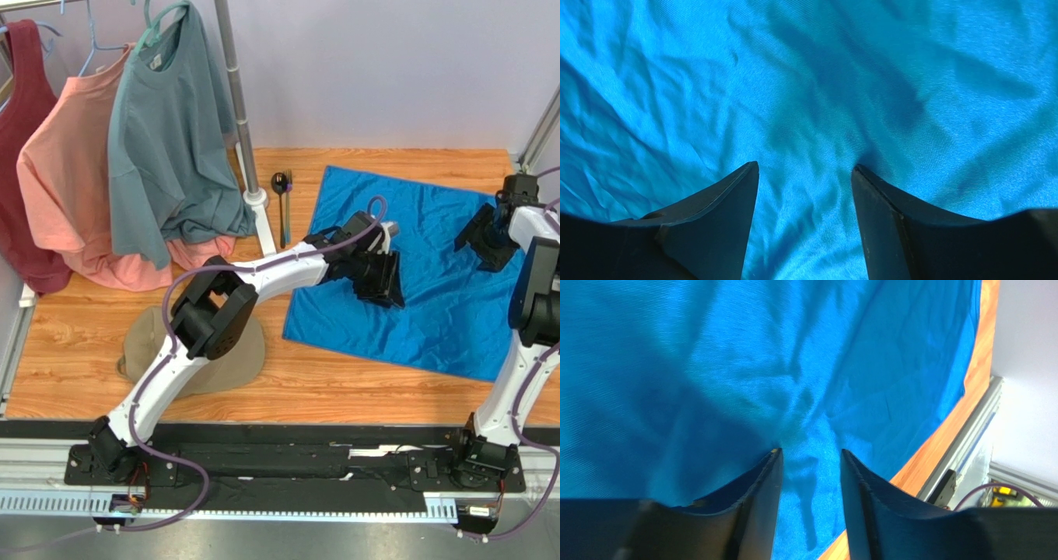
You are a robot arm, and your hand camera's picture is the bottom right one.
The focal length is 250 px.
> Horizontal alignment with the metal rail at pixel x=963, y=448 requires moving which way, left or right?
Right, judging by the image.
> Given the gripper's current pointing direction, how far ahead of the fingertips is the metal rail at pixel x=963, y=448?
It's 16.2 centimeters.
